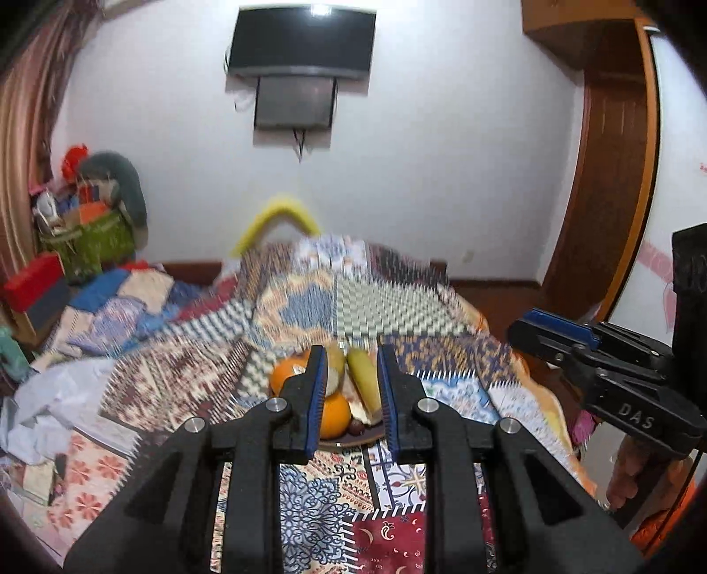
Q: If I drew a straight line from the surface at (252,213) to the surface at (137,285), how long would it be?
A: 810 millimetres
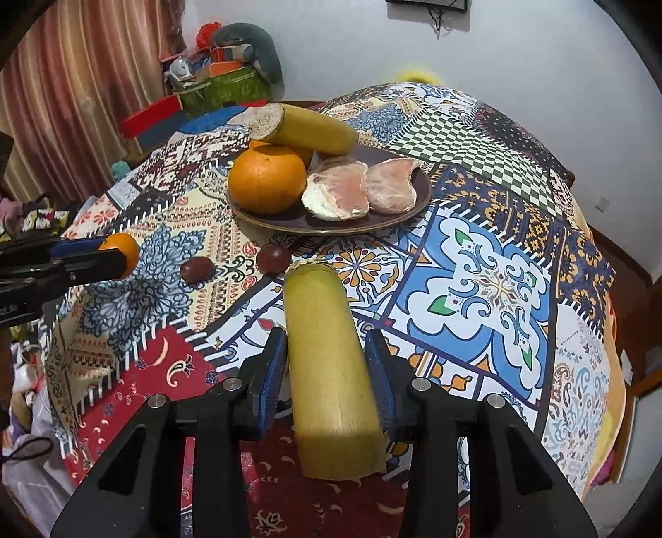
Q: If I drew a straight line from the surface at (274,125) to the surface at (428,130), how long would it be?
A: 315 millimetres
